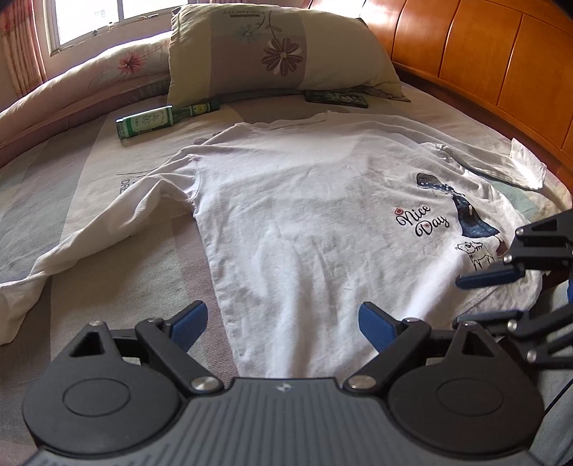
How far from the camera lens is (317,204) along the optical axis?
316 mm

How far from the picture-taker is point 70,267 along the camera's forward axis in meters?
0.242

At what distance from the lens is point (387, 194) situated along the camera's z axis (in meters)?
0.331

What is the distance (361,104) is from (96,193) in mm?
618

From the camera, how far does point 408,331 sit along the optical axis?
87 mm

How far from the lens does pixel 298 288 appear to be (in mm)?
233

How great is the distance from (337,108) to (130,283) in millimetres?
560

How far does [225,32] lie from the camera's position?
0.493 meters

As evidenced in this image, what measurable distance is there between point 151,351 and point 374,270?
223 millimetres

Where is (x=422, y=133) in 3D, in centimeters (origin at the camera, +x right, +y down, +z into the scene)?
(27.4, -21.4, 44.6)

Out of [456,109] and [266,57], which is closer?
[266,57]

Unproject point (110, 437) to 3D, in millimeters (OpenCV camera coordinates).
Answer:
(-36, 40, 35)

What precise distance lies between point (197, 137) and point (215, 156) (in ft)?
0.330

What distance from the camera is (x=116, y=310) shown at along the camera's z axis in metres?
0.220

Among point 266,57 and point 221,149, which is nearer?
point 221,149

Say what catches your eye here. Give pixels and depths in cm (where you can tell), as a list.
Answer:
- green bottle (161, 120): 49.8 cm
- rolled quilt (89, 89): 55.0 cm
- white long-sleeved shirt (308, 222): 29.9 cm
- wooden headboard (501, 64)
- flowered pillow (279, 53): 53.8 cm
- dark patterned phone (336, 98): 59.7 cm

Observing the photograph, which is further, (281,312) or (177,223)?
(177,223)

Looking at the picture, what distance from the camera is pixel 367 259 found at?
0.263 m
